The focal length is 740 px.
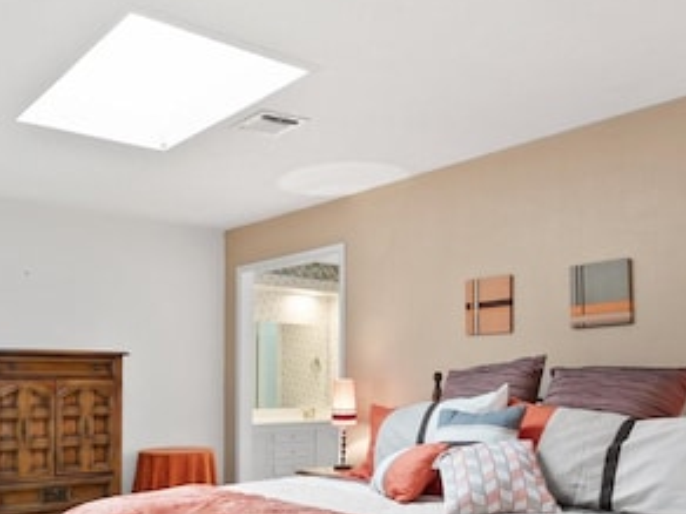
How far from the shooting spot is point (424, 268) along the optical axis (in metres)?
4.56

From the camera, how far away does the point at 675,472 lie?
8.07 ft

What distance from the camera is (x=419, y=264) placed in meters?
4.59

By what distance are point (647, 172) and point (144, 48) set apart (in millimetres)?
2297

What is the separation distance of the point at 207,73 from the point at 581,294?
2.05 meters

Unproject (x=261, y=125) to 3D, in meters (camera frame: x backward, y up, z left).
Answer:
(-3.75, 0.62, 0.40)

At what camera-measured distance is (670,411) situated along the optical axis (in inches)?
118

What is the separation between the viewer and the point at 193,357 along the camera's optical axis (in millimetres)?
5995

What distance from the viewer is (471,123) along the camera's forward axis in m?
3.77

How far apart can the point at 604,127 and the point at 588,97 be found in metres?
0.36

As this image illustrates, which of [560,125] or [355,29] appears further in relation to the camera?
[560,125]

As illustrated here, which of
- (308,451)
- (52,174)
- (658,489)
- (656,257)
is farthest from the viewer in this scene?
(308,451)

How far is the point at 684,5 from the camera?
267 cm

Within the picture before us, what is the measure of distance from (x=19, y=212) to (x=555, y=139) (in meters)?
3.60

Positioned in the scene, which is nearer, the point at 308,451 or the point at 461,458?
the point at 461,458

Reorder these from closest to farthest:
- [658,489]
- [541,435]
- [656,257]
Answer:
[658,489]
[541,435]
[656,257]

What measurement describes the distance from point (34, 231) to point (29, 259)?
205 mm

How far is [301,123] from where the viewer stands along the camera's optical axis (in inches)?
147

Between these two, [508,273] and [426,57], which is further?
[508,273]

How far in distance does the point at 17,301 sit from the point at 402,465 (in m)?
3.34

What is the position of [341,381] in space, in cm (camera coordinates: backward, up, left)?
(-473, -81, 1)

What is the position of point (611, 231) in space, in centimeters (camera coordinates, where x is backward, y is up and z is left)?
(-368, 11, -129)

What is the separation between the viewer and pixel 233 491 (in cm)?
306
